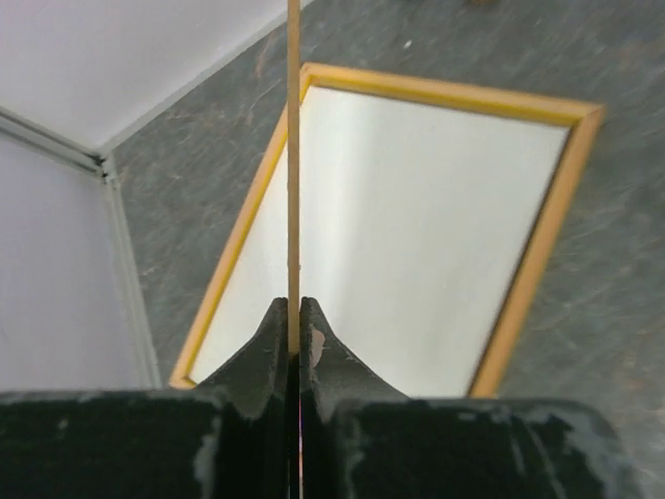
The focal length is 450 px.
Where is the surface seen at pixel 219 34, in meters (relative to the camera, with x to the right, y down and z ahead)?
(-0.162, -0.307, 0.632)

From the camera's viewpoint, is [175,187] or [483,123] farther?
[175,187]

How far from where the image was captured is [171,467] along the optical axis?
30mm

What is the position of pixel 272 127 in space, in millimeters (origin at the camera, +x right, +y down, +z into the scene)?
(-79, -160, 585)

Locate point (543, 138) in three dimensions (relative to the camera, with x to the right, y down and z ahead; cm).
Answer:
(20.4, -10.7, 44.9)

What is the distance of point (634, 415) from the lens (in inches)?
14.79

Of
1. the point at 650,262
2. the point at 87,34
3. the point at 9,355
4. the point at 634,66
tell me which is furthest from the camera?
the point at 87,34

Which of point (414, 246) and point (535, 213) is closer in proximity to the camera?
point (535, 213)

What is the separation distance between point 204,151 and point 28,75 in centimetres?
25.1

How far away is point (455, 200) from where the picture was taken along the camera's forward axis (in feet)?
1.539

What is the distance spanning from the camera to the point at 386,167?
1.660 ft

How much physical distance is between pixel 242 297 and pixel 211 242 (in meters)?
0.095

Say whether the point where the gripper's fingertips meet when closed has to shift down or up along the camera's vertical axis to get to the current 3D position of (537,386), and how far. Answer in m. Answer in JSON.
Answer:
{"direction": "down", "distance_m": 0.101}

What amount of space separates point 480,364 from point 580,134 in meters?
0.229

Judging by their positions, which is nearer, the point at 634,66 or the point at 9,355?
the point at 634,66

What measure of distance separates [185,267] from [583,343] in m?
0.459

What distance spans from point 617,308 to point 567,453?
16.96 inches

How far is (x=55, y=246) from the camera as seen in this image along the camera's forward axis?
0.610 m

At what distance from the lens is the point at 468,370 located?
1.406 feet

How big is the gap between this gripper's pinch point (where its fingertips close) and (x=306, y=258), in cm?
37.2

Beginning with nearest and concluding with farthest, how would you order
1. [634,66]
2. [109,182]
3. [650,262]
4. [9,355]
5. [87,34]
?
[650,262]
[634,66]
[9,355]
[87,34]
[109,182]

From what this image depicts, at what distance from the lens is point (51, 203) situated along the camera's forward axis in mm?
639

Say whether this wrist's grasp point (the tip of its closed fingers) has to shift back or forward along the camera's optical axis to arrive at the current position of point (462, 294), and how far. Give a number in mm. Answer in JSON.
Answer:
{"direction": "forward", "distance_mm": 298}

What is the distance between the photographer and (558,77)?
18.06 inches

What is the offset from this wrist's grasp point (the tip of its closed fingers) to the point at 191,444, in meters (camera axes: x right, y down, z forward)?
(0.002, -0.005, -0.118)

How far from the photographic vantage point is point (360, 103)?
53.5 centimetres

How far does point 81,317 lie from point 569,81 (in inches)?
25.62
